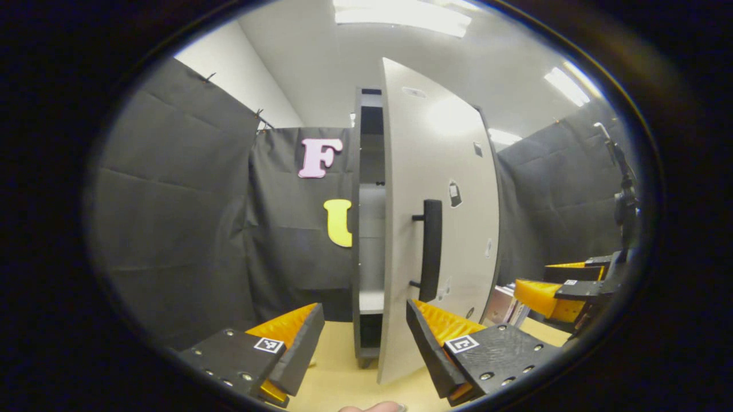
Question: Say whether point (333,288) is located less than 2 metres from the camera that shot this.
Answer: Yep

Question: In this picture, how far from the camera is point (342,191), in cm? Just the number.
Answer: 102.2

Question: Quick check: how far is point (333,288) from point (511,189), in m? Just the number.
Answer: 1.374

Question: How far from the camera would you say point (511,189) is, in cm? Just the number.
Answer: 100.6

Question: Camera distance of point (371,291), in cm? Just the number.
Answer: 47.0

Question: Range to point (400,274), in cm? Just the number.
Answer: 20.0

